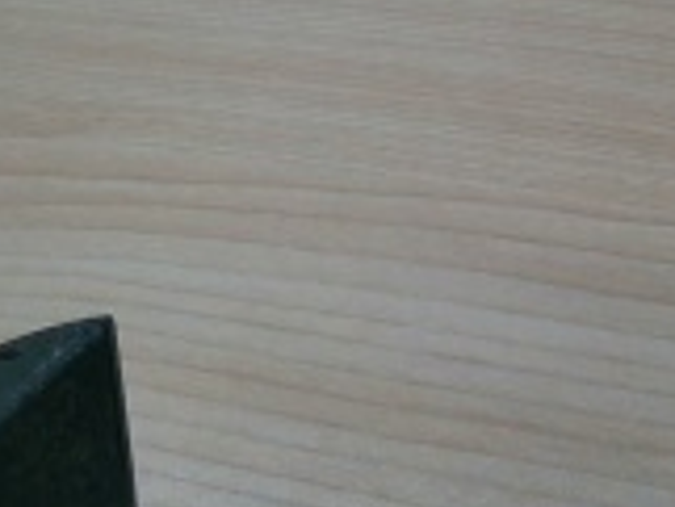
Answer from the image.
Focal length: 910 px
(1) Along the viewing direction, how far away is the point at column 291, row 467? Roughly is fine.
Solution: 14 cm
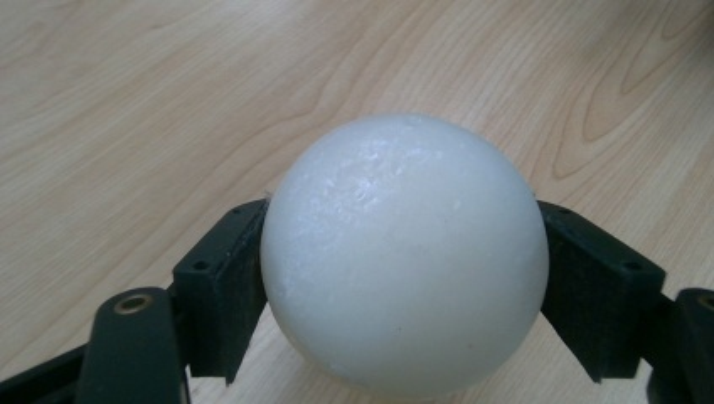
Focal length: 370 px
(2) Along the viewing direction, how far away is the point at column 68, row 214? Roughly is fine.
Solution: 17 cm
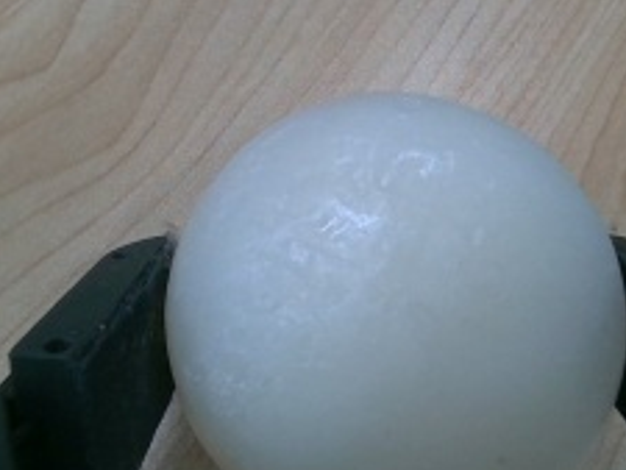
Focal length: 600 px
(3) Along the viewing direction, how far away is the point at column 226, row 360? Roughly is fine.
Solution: 7 cm
